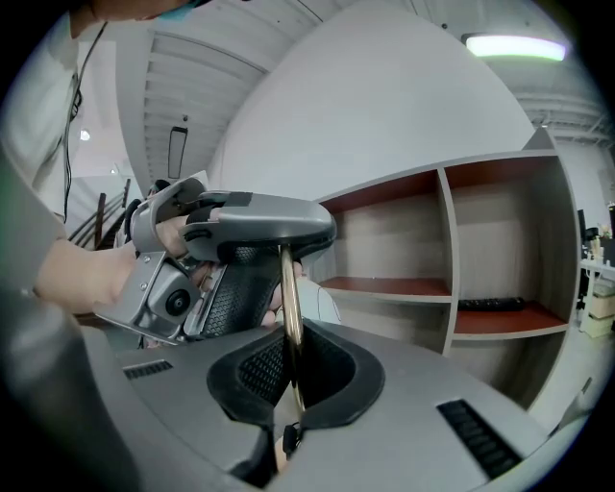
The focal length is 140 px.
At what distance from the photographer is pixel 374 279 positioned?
1.211 feet

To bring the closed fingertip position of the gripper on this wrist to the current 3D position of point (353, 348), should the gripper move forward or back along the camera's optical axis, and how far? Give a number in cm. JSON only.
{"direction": "back", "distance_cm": 5.5}

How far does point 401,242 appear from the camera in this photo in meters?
0.333

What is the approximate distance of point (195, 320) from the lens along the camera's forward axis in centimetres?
9.5

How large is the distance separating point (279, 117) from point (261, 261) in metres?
0.983

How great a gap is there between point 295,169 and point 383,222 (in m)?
0.452

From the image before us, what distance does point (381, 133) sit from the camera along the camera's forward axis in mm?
346

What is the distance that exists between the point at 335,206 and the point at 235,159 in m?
1.276

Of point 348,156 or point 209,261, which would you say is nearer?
point 209,261

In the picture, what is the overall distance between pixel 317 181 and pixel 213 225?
497 millimetres

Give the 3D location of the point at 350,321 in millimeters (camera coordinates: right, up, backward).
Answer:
(142, -253, -437)

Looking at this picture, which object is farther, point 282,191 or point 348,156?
point 282,191

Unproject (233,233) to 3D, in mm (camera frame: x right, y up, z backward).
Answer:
(-56, 8, -102)

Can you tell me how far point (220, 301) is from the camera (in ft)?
0.335

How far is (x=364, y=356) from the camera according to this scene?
0.149ft

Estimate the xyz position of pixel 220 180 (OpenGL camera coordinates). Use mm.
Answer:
(-1024, 767, -1485)

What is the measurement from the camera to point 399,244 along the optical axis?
0.337 meters

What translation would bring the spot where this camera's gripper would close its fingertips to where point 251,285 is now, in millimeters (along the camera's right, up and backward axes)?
(-38, 20, -5)

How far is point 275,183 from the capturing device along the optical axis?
71.3cm

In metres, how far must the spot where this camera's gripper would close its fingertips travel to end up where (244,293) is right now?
0.046

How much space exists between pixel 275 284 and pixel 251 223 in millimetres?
52

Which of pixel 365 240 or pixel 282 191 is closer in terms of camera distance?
pixel 365 240

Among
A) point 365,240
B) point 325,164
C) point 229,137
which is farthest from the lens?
point 229,137

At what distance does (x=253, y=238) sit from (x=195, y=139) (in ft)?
9.035

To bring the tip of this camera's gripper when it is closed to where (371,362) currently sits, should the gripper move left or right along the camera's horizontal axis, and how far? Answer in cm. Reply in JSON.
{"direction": "right", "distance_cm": 3.0}

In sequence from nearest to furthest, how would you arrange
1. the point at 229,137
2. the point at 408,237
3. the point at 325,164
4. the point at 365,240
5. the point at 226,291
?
the point at 226,291
the point at 408,237
the point at 365,240
the point at 325,164
the point at 229,137

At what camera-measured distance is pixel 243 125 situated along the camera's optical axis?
110.7 centimetres
